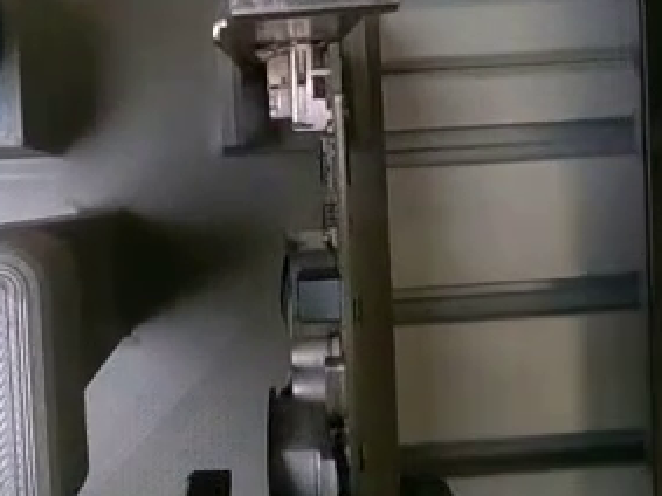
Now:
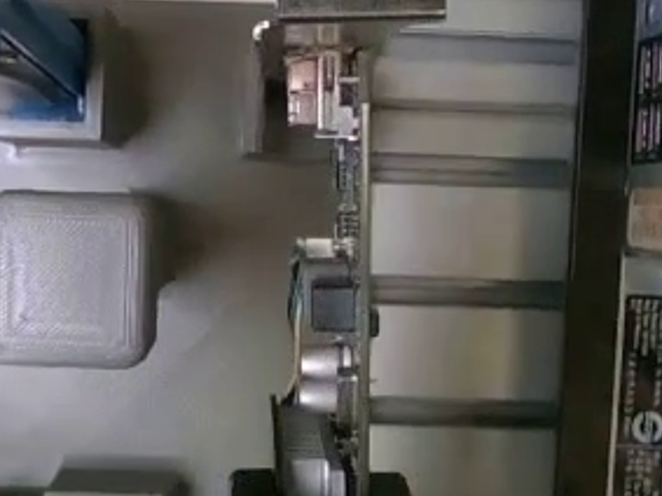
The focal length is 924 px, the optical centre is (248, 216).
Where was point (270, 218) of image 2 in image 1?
[268, 222]
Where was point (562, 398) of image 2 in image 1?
[654, 424]
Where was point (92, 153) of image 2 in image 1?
[25, 164]
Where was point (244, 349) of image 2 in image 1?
[241, 399]
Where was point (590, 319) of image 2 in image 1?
out of view
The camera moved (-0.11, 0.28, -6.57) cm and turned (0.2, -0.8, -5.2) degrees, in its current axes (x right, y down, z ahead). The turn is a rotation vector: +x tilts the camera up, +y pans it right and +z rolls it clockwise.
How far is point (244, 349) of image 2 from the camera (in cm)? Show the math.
In image 1: (241, 399)
Lens distortion: small
Without the rotation = (241, 399) rotated by (-0.2, 0.8, 5.2) degrees = (237, 402)
Shift in y = 402 - 349 = 53 px
Pixels from centre = 402 - 216 = 186 px
Depth = (focal length * move down - pixels from centre * move ahead) / shift = (924 * 0.28 - 186 * (-6.57)) / 53 = (258.72 - (-1222.02)) / 53 = 1480.74 / 53 = 27.9 cm
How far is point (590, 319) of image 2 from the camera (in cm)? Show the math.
In image 1: out of view, so can't triangulate
Depth ≈ 27.8 cm
